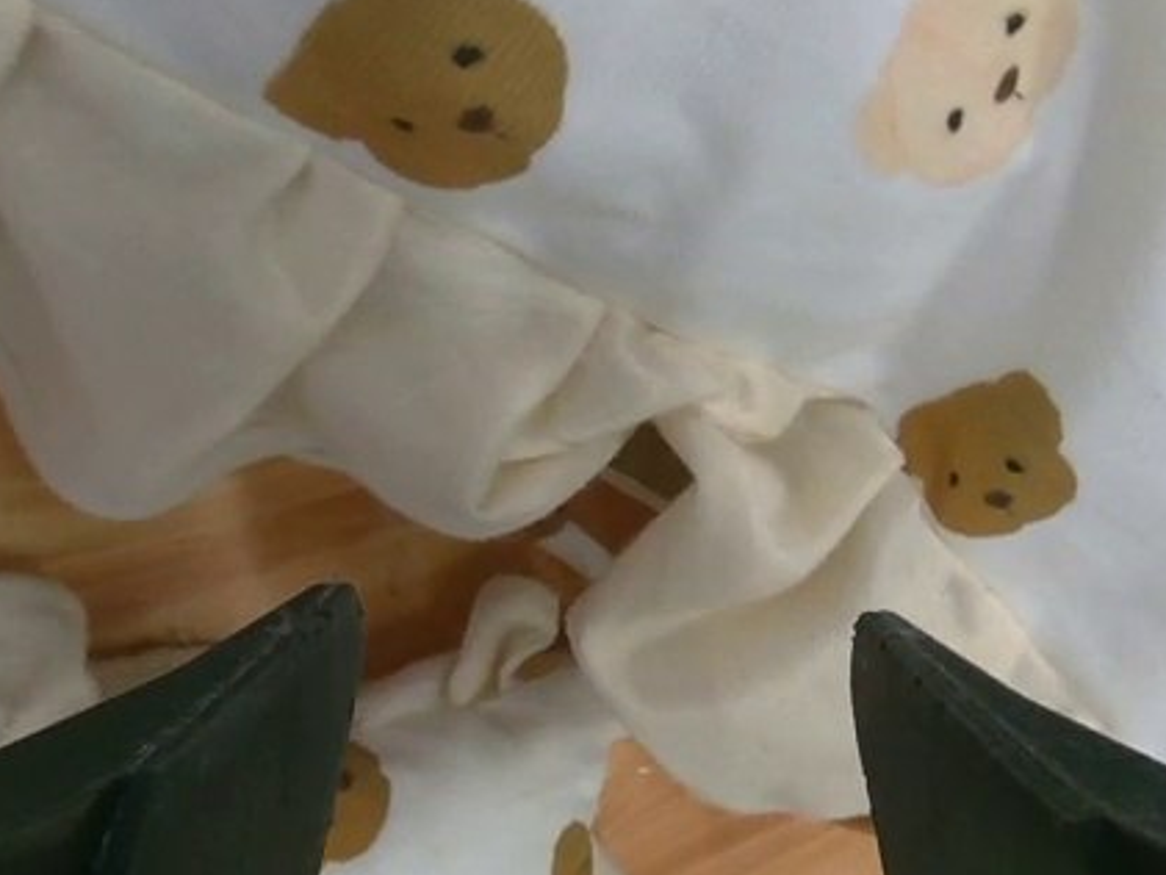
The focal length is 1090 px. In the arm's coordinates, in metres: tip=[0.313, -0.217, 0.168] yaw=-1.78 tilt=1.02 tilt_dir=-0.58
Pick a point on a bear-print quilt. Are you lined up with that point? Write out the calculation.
Bear-print quilt: at (992, 173)
Where the gripper would land if lowered vertically: (307, 571)
Error right in the picture ≈ 0.058 m
Error up in the picture ≈ 0.069 m
Picture right, in the arm's axes = (cos(yaw), sin(yaw)) = (cos(-1.78), sin(-1.78)) = (-0.208, -0.978)
Picture up, in the arm's axes = (-sin(yaw), cos(yaw)) = (0.978, -0.208)
Move = error right * picture right + error up * picture up = 0.058 * (-0.208, -0.978) + 0.069 * (0.978, -0.208) = (0.055, -0.071) m
Target = tip + move = (0.313, -0.217) + (0.055, -0.071) = (0.368, -0.288) m
Length of the move = sqrt(0.055^2 + (-0.071)^2) = 0.090 m
Lined up (within 0.02 m)? 0.090 >= 0.02, so no
